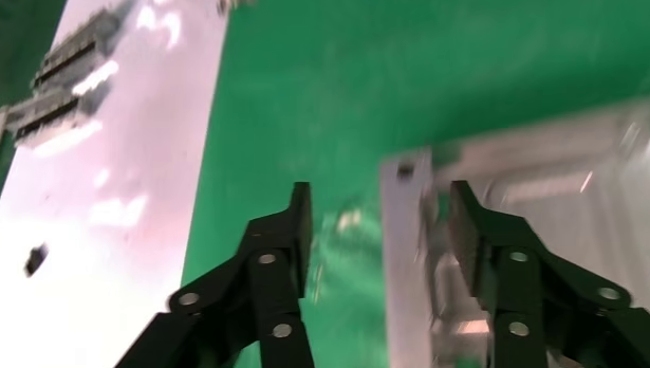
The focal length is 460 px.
Question: How far is the spot at <400, 319> from where the picture was taken? Give it in millimeters. A rough figure will do.
Answer: 192 mm

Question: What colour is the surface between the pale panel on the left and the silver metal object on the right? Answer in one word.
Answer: Green

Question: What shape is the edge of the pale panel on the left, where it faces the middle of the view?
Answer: It is a long, straight edge.

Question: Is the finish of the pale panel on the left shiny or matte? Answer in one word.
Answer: Shiny

Question: Which is at less depth: the spot near <556, 189> or the spot at <464, 29>?
Answer: the spot near <556, 189>

